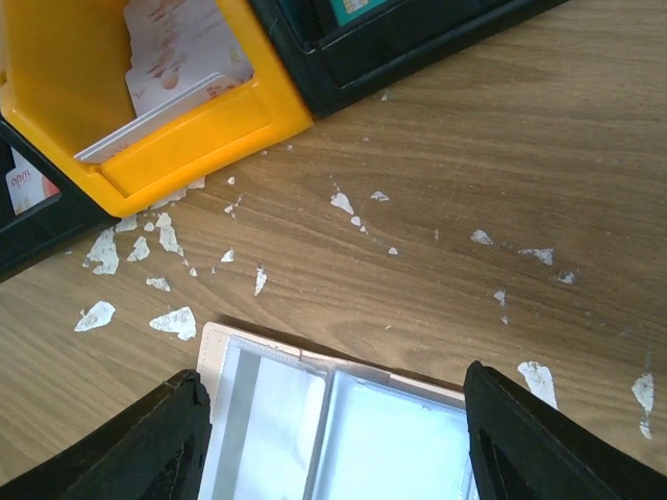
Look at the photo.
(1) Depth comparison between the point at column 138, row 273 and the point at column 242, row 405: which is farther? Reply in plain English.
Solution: The point at column 138, row 273 is farther.
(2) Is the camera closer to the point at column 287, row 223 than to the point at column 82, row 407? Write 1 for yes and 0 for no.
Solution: 1
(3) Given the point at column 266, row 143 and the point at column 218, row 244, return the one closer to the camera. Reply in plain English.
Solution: The point at column 266, row 143 sits closer.
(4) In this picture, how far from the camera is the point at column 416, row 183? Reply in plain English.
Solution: Roughly 18.6cm from the viewpoint.
